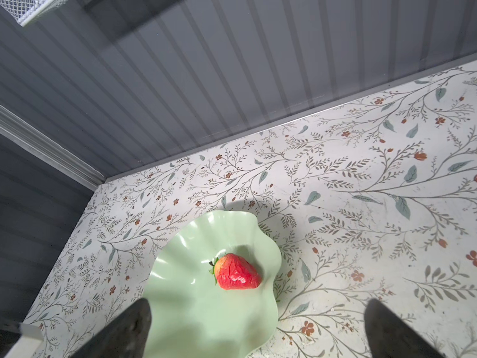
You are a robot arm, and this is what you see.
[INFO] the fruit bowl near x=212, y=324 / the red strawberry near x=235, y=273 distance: 9.2 centimeters.
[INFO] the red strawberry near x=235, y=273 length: 6.2 centimeters.
